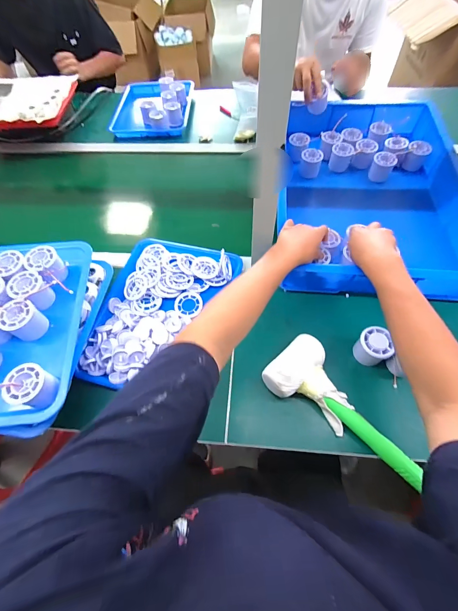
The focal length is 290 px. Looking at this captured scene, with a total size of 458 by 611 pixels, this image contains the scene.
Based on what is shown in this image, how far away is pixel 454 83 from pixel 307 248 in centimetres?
143.4

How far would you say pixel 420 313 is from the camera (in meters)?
0.399

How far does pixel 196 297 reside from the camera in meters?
0.607

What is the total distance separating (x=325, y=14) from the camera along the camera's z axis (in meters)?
0.957

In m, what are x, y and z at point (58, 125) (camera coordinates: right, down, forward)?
(-0.545, -0.577, 0.927)

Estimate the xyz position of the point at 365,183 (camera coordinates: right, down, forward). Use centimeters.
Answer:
(38.8, -34.6, 82.2)

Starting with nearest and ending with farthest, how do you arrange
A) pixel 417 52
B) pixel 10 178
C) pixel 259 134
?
pixel 259 134, pixel 417 52, pixel 10 178

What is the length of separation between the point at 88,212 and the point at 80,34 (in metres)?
1.052

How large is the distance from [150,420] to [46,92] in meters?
1.159

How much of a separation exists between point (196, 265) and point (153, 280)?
97 millimetres

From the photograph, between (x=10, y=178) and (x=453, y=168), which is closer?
(x=453, y=168)

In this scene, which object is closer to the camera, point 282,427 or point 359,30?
point 282,427

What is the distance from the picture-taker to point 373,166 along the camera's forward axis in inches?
30.75

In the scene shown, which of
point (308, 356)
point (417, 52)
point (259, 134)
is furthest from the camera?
point (417, 52)

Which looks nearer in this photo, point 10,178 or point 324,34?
point 324,34

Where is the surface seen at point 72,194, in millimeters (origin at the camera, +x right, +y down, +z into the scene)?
(-934, -660, 1725)

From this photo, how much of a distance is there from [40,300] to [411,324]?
59.2cm

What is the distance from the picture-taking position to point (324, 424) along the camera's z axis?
0.487 meters

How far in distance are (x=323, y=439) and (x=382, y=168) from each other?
2.300 feet

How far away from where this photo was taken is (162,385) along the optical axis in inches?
10.77

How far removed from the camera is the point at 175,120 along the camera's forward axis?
0.957 meters

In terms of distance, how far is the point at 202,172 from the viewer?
8.035ft

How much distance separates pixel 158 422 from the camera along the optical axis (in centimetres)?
24.9
